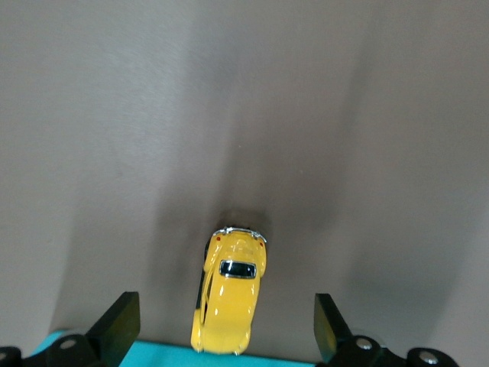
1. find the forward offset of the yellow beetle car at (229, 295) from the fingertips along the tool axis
Around 2.8 cm
